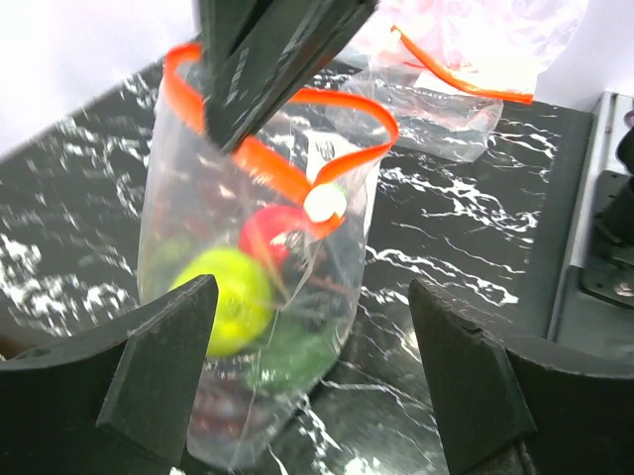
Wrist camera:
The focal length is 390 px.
[INFO] pixel 119,57 distance from lens: 66.6 cm
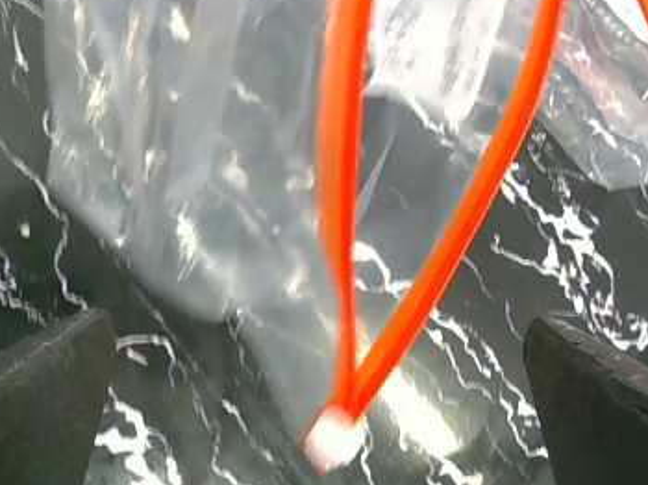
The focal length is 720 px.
[INFO] pixel 413,276 distance from lens: 44.9 cm
